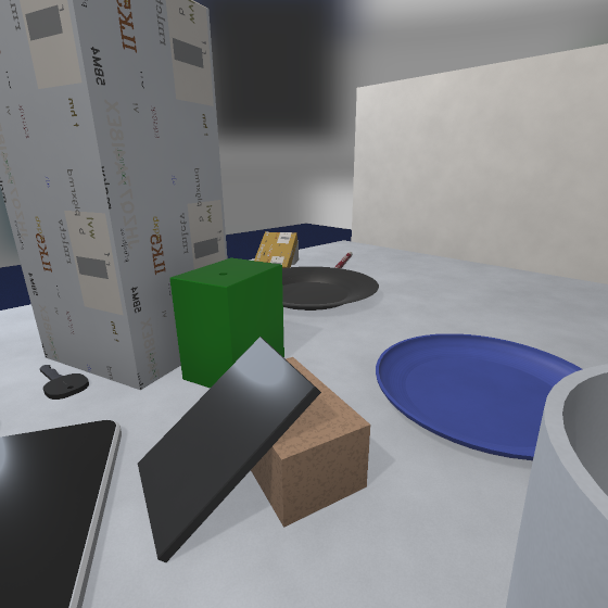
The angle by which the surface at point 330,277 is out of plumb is 69°.
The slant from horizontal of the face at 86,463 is 0°.
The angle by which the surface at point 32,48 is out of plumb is 0°.
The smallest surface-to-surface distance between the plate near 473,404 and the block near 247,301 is 3 inches.
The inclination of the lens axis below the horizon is 20°.
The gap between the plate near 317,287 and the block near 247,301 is 3 inches.
